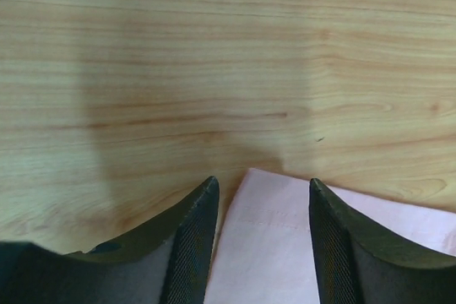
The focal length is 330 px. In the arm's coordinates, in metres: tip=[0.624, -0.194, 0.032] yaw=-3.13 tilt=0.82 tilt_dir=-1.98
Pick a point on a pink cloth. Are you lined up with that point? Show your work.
Pink cloth: at (262, 299)
Going straight down, the gripper lands at: (252, 182)
Offset right in the picture: about 0.006 m
Offset up in the picture: about -0.066 m
Picture right, in the arm's axes = (cos(yaw), sin(yaw)) = (cos(-3.13), sin(-3.13)) = (-1.000, -0.012)
Picture up, in the arm's axes = (-sin(yaw), cos(yaw)) = (0.012, -1.000)
Move = offset right * picture right + offset up * picture up = 0.006 * (-1.000, -0.012) + (-0.066) * (0.012, -1.000) = (-0.007, 0.066) m
New position = tip + move = (0.624, -0.194) + (-0.007, 0.066) = (0.617, -0.128) m
Distance to move = sqrt((-0.007)^2 + 0.066^2) = 0.066 m
Lined up (within 0.02 m)? 0.066 >= 0.02, so no
